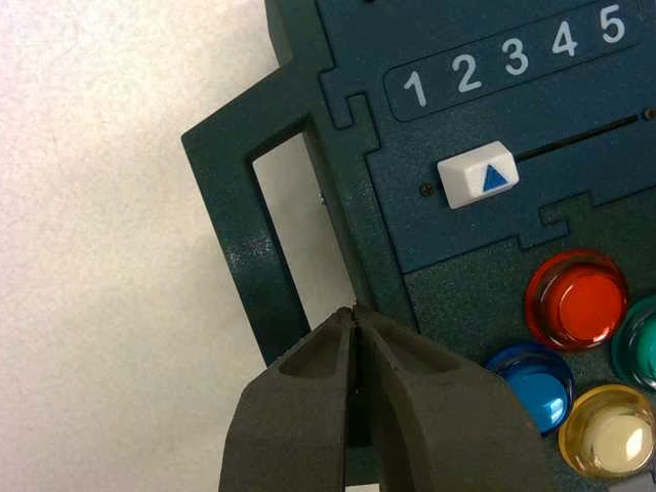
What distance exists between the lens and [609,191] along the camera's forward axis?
0.441 feet

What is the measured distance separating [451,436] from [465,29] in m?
0.104

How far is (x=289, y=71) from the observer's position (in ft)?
0.398

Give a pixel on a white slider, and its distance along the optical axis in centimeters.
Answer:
(478, 174), 12.0 centimeters

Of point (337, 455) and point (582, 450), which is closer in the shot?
point (337, 455)

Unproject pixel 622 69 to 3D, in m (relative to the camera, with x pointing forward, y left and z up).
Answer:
(0.129, -0.085, 0.051)

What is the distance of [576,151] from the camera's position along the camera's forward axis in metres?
0.132

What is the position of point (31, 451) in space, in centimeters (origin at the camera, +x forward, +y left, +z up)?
(22.1, 15.1, -10.5)

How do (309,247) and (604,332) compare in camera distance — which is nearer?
(604,332)

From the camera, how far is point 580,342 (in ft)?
0.440

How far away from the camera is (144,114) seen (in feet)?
0.665

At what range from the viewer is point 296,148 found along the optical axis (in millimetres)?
212

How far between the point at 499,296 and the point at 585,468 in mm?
64

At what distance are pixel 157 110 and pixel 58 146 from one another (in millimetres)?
48

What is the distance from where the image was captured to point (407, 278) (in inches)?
5.25

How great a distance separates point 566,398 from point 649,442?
0.101 ft

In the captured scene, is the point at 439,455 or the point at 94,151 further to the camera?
the point at 94,151

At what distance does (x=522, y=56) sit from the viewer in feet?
0.408
